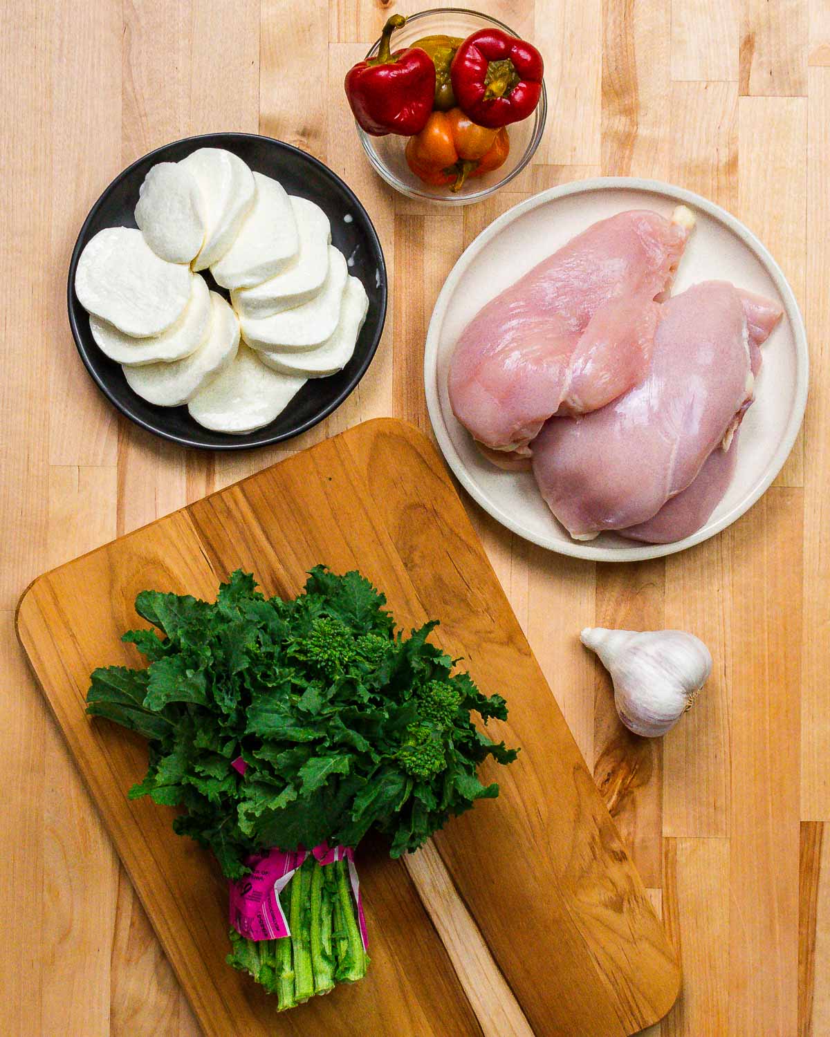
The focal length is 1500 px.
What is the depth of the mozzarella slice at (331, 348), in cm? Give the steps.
Edge pixels: (262, 362), (362, 284)
True span ≈ 7.3 cm
Apparent span = √((362 - 262)² + (362 - 284)²) = 127 px
Distance = focal length · true span / apparent span = 1500 · 7.3 / 127 = 86.2 cm
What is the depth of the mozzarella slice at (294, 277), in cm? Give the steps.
Edge pixels: (316, 204), (248, 317)
True span ≈ 7.4 cm
Apparent span = √((316 - 248)² + (317 - 204)²) = 132 px
Distance = focal length · true span / apparent span = 1500 · 7.4 / 132 = 84.1 cm
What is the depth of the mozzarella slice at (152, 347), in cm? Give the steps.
Edge pixels: (97, 346), (210, 301)
True span ≈ 6.8 cm
Apparent span = √((210 - 97)² + (346 - 301)²) = 122 px
Distance = focal length · true span / apparent span = 1500 · 6.8 / 122 = 83.6 cm
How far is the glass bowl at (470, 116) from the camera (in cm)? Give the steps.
Edge pixels: (347, 99), (546, 99)
True span ≈ 11.6 cm
Apparent span = 546 - 347 = 199 px
Distance = focal length · true span / apparent span = 1500 · 11.6 / 199 = 87.4 cm
